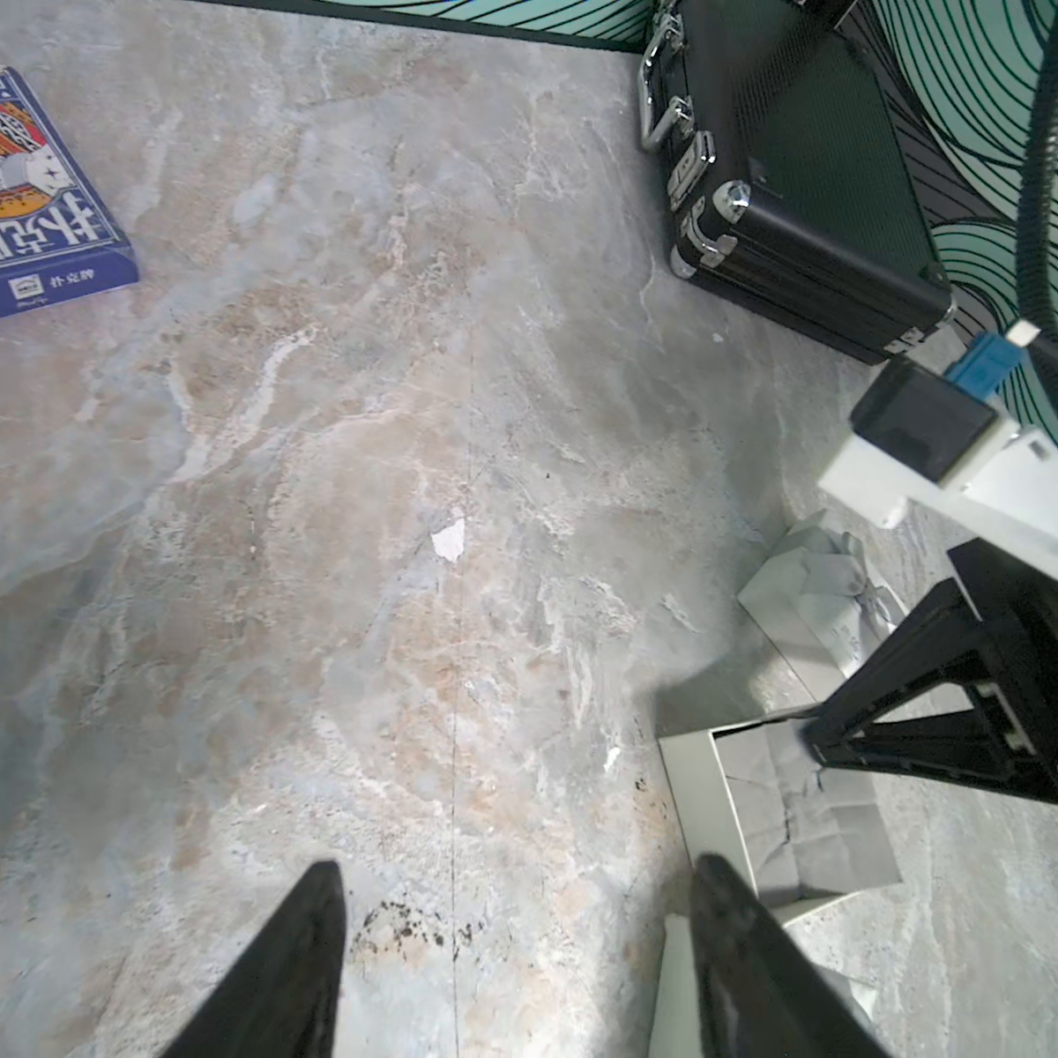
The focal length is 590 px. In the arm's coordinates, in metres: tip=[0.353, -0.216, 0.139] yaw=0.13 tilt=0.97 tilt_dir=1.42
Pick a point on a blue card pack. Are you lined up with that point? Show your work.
Blue card pack: pixel (2, 207)
Going straight down, the gripper lands at: (373, 858)
Gap right in the picture ~ -0.158 m
Gap up in the picture ~ 0.200 m
Picture right, in the arm's axes = (cos(yaw), sin(yaw)) = (cos(0.13), sin(0.13)) = (0.992, 0.130)
Picture up, in the arm's axes = (-sin(yaw), cos(yaw)) = (-0.130, 0.992)
Move = gap right * picture right + gap up * picture up = -0.158 * (0.992, 0.130) + 0.200 * (-0.130, 0.992) = (-0.183, 0.178) m
Goal = tip + move = (0.353, -0.216) + (-0.183, 0.178) = (0.170, -0.038) m
Length of the move = sqrt((-0.183)**2 + 0.178**2) = 0.255 m
Lined up (within 0.02 m)? 0.255 >= 0.02, so no
